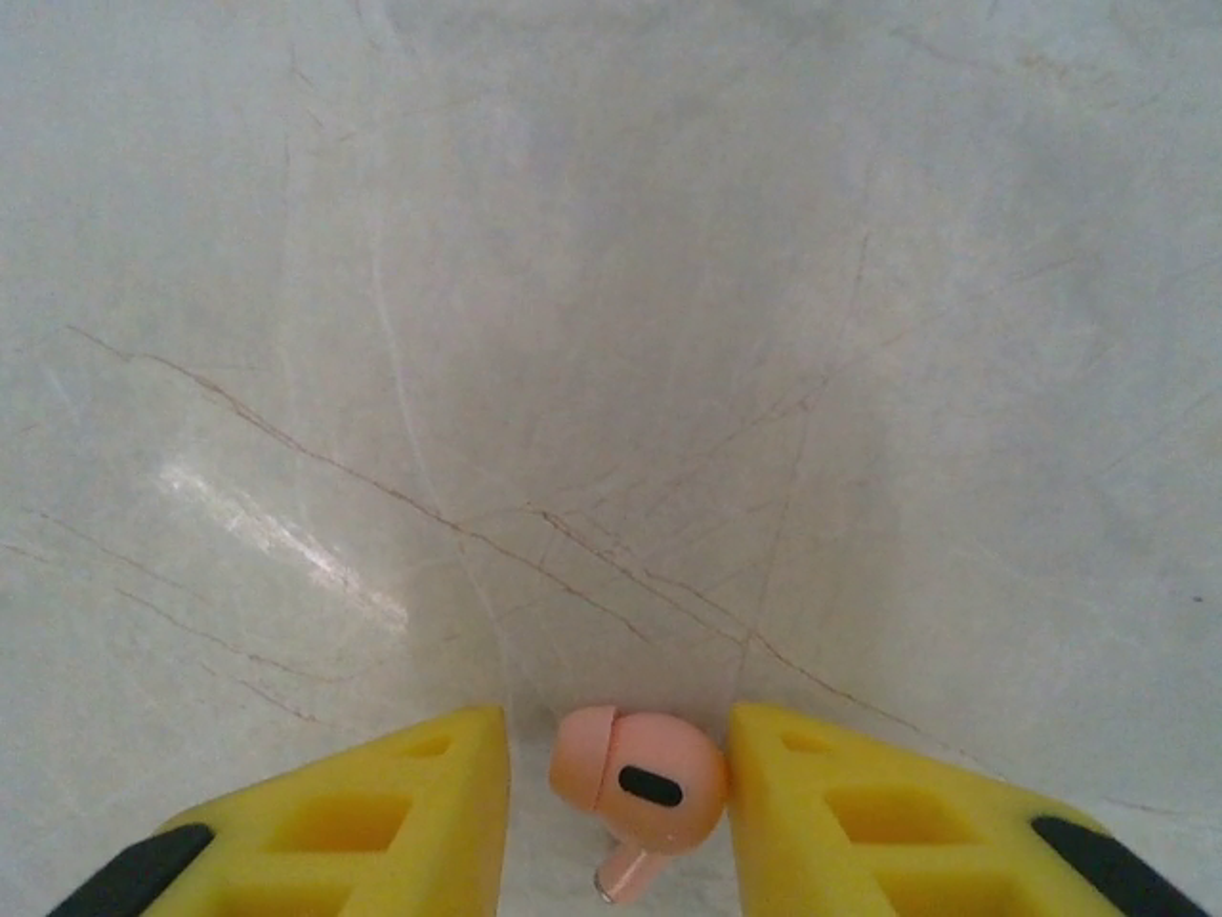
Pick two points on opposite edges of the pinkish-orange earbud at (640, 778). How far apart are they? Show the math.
Physical size ≈ 1.8 cm
Edge pixels: (608, 707), (675, 855)
Size in pixels = sqrt((675 - 608)^2 + (855 - 707)^2) = 162 px
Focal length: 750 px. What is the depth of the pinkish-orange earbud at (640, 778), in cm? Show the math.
Depth = focal length * physical size / size in pixels = 750 * 1.8 / 162 = 8.3 cm
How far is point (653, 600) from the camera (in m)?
0.089
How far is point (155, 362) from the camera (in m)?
0.083
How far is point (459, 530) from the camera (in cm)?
8.8
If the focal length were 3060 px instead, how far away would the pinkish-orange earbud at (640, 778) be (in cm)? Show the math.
Depth = focal length * physical size / size in pixels = 3060 * 1.8 / 162 = 34.0 cm
